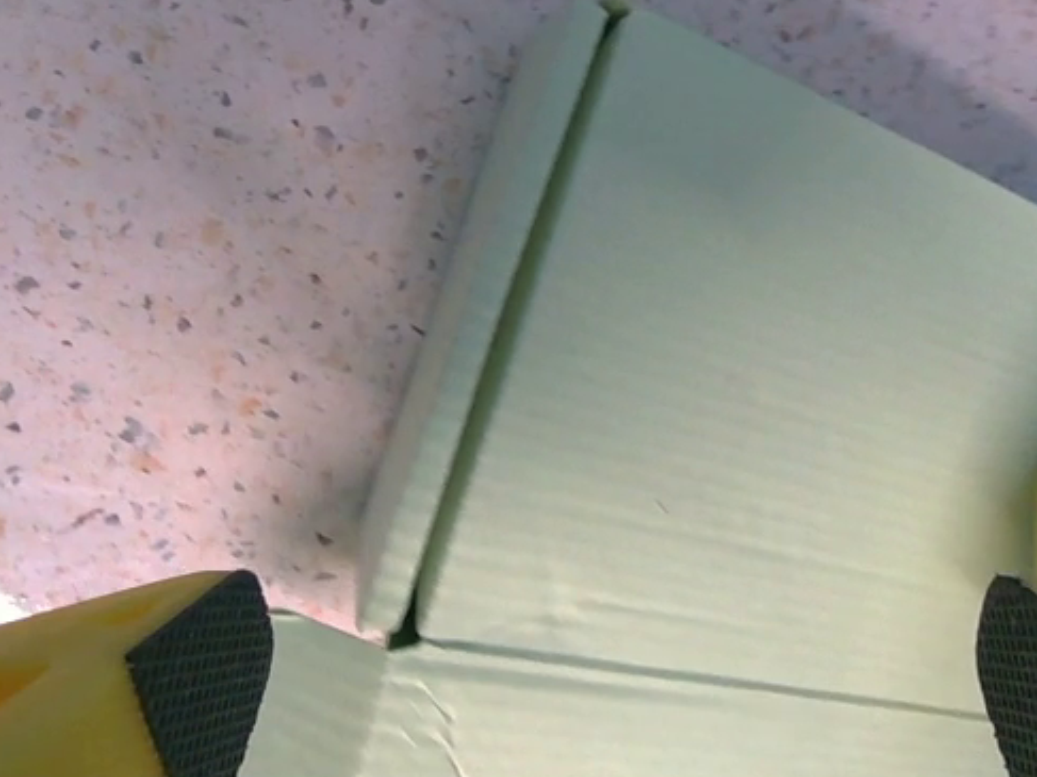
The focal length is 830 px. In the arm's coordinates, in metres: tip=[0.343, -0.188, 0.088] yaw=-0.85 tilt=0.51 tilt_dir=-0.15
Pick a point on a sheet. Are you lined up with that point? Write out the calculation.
Sheet: pixel (782, 443)
Where the gripper would land: (526, 499)
Gap right in the image ≈ 0.046 m
Gap up in the image ≈ 0.004 m
Image right, in the arm's axes = (cos(yaw), sin(yaw)) = (cos(-0.85), sin(-0.85)) = (0.660, -0.751)
Image up, in the arm's axes = (-sin(yaw), cos(yaw)) = (0.751, 0.660)
Move = gap right · image right + gap up · image up = 0.046 · (0.660, -0.751) + 0.004 · (0.751, 0.660) = (0.033, -0.032) m
Goal = tip + move = (0.343, -0.188) + (0.033, -0.032) = (0.376, -0.220) m
Distance to move = √(0.033² + (-0.032)²) = 0.046 m
Lined up (within 0.02 m)? 0.046 ≥ 0.02, so no
